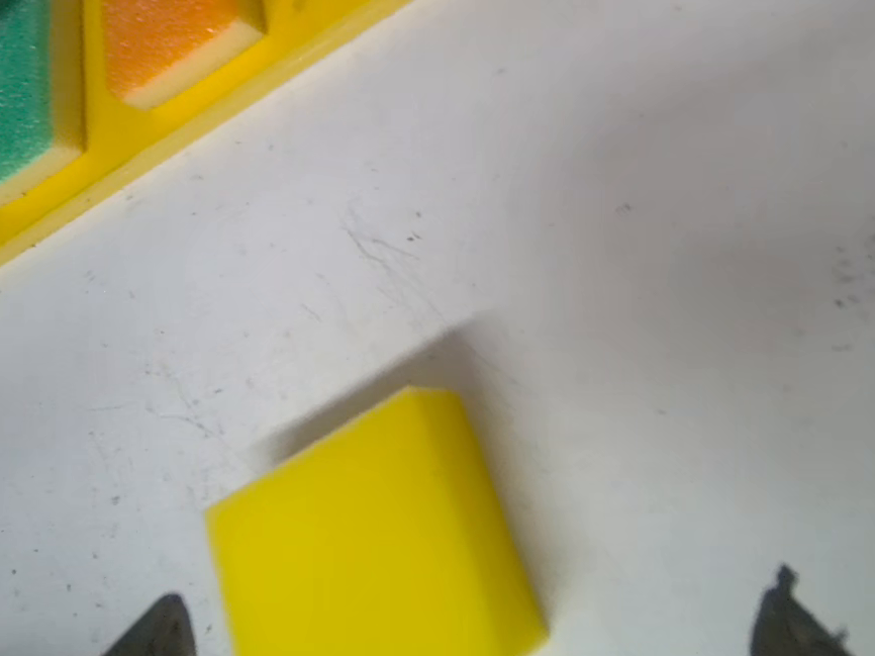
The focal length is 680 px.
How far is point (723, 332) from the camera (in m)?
0.181
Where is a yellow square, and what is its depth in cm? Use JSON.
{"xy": [366, 576], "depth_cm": 18.7}
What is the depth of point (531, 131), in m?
0.219
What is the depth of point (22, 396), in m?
0.321
